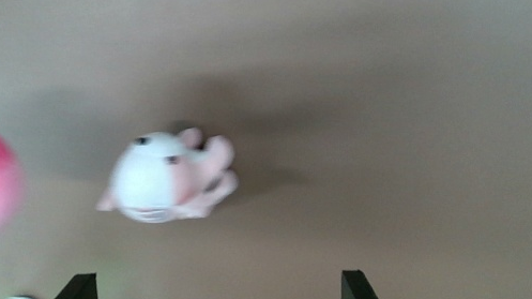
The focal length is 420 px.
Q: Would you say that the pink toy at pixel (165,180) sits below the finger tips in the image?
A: No.
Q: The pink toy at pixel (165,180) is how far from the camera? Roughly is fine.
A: 19 inches.
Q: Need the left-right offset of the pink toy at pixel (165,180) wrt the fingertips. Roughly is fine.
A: Left by 3 inches.
